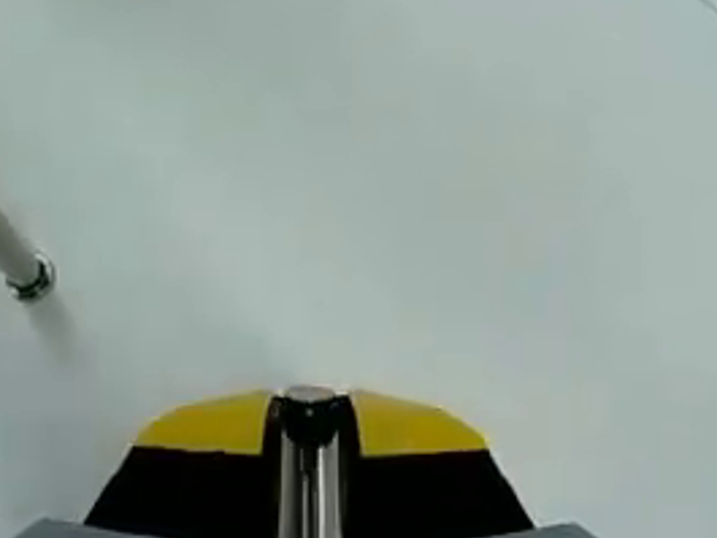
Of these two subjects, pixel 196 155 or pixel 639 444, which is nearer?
pixel 639 444

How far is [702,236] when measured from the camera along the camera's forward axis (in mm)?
199

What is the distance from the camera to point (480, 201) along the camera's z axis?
0.633 feet

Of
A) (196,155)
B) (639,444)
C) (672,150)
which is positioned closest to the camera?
(639,444)

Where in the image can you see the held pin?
(309, 501)

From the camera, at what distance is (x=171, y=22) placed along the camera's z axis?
0.211 metres

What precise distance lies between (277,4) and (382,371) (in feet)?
0.518

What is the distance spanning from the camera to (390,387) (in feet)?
0.534

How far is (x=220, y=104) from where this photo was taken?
19.7 centimetres

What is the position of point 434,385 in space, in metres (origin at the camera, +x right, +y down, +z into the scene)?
(0.022, 0.034, 0.165)

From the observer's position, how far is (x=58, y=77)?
19.3 cm

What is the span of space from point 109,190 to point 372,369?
0.102m

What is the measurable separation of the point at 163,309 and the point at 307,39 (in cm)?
12.3

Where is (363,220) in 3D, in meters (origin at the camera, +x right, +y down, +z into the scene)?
(0.002, -0.016, 0.184)

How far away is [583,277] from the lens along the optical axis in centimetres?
18.6

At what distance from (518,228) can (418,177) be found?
0.127 feet

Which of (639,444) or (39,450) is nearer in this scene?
(39,450)

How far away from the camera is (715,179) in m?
0.213
